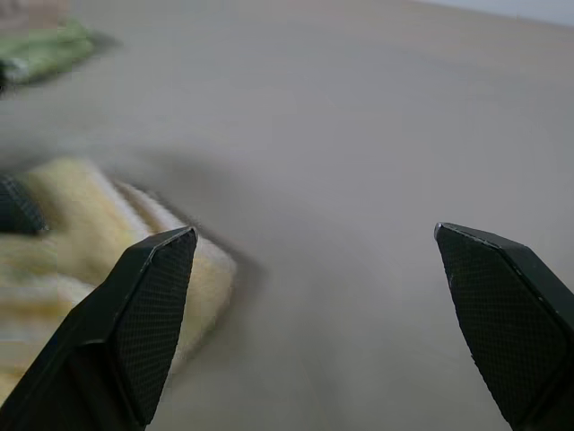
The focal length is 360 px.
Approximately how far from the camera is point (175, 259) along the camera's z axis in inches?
3.45

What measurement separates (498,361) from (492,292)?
1.4 cm

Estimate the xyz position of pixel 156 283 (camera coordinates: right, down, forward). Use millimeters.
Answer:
(-27, 15, 75)

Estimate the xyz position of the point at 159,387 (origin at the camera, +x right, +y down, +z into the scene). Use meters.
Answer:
(-0.026, 0.036, 0.074)

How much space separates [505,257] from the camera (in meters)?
0.074

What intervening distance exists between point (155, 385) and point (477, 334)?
0.236ft

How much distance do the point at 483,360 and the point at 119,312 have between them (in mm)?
76

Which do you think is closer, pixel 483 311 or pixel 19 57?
pixel 483 311

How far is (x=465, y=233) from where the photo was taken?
90mm

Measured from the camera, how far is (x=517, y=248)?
0.076 meters

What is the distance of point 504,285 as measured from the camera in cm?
7.2

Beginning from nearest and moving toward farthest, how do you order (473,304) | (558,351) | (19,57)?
(558,351), (473,304), (19,57)

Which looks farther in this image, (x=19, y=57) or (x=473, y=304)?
(x=19, y=57)

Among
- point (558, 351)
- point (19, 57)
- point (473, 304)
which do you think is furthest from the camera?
point (19, 57)

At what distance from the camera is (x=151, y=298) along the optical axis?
7.2 centimetres

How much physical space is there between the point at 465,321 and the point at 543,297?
0.025 metres

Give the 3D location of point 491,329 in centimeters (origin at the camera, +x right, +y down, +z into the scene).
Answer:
(4.5, 2.5, 7.6)

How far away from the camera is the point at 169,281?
0.083 meters

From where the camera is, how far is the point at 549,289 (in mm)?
65

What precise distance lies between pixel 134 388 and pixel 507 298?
0.075 meters

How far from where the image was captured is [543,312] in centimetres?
6.2
